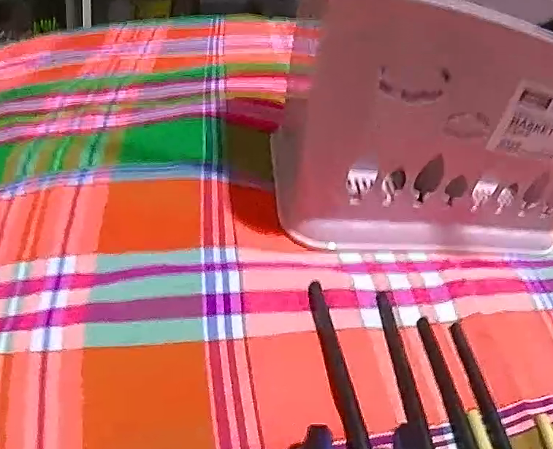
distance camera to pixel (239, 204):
199 mm.
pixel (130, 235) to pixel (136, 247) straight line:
7 mm.
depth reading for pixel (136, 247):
174 mm.
